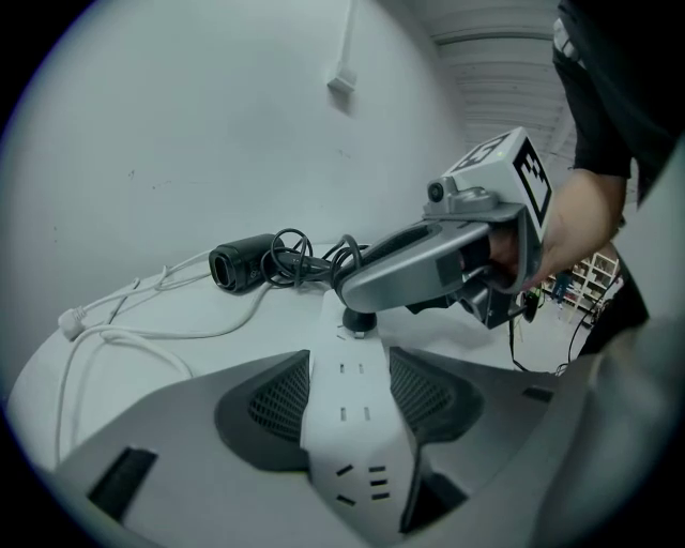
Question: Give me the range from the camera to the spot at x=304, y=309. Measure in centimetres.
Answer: 19.4 centimetres

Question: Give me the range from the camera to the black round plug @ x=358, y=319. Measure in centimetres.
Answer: 11.4 centimetres

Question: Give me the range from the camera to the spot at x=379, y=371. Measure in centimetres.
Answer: 9.6 centimetres

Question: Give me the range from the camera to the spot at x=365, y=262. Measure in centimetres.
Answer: 13.1 centimetres

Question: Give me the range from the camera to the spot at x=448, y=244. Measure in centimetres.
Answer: 7.9 centimetres

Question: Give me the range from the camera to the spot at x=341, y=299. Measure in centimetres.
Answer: 10.5 centimetres

